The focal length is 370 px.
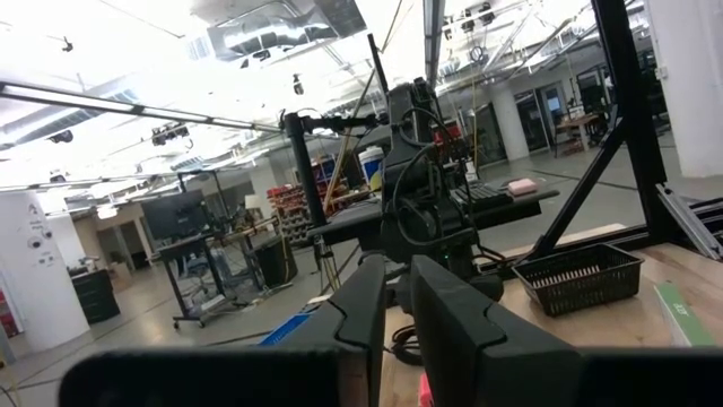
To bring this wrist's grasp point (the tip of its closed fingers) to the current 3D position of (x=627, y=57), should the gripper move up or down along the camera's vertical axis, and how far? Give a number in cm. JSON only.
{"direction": "up", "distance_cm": 27.6}

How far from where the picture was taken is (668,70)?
9.104 feet

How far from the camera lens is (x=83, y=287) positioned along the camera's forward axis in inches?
164.64

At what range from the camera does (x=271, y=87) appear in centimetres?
440.9

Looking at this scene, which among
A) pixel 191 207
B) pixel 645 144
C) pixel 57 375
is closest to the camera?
pixel 645 144

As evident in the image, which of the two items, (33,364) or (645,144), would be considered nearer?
(645,144)

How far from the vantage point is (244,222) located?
13.599 feet

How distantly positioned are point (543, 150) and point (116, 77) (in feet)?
15.38

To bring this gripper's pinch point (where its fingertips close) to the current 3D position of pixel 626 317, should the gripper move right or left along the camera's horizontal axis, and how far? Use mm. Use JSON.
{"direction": "right", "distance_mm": 337}

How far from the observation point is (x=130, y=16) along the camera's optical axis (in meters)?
2.88

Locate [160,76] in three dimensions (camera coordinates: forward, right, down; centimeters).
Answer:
(364.4, -204.5, -131.2)

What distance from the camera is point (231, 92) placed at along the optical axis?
4.35 meters

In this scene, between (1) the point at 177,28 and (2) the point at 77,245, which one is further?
(2) the point at 77,245

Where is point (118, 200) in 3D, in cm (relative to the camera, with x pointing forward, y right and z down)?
(463.3, -314.9, -8.1)

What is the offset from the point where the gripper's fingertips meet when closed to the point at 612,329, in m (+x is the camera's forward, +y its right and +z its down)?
(0.353, 0.307, 0.138)

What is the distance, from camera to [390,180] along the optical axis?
42.1cm

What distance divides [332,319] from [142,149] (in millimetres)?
5252

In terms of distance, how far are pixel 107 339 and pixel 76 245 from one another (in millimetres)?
1618

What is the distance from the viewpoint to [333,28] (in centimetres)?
361.1

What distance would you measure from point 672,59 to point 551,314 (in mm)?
3242

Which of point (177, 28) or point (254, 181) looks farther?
point (254, 181)

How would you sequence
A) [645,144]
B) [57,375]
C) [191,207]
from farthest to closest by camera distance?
[191,207] > [57,375] > [645,144]

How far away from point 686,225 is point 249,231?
12.468ft

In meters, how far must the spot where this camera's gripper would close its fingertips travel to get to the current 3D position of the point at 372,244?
1.11

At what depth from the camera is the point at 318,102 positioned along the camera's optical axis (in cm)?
447.4

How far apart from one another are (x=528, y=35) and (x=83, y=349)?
18.549 feet

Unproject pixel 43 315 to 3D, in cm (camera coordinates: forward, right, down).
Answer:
(375.4, -333.0, 113.0)
